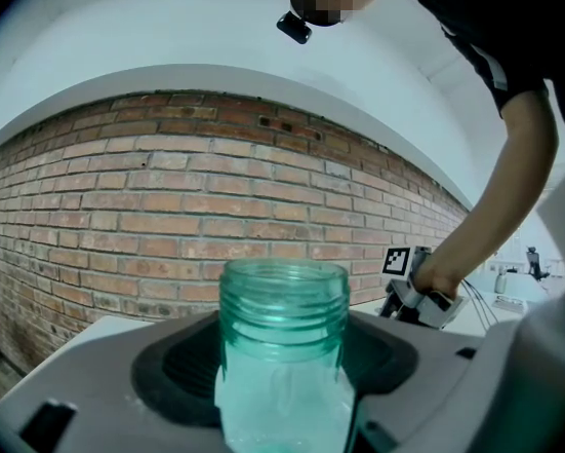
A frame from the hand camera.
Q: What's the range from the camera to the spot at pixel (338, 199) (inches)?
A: 20.4
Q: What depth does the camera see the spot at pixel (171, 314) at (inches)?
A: 12.9
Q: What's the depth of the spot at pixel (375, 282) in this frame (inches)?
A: 21.9
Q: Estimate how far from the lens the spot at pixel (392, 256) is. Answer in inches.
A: 9.6
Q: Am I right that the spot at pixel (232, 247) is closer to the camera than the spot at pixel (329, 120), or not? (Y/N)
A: Y.
